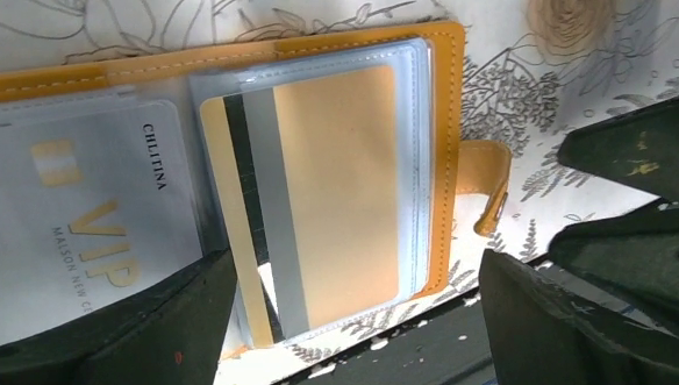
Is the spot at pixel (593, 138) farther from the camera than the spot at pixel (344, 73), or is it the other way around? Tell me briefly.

It would be the spot at pixel (593, 138).

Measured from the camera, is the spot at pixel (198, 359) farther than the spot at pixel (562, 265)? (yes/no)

No

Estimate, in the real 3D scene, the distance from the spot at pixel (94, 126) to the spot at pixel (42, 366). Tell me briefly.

7.2 centimetres

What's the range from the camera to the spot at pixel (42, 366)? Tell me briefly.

It's roughly 6.3 centimetres from the lens.

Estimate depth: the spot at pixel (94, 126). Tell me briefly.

About 12.2 centimetres.

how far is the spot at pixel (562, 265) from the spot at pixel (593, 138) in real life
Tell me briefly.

Roughly 5.4 centimetres in a straight line.

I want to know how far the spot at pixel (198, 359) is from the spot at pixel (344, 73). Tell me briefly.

About 8.2 centimetres apart.

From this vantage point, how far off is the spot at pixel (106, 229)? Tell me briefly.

Somewhere near 13.2 centimetres.

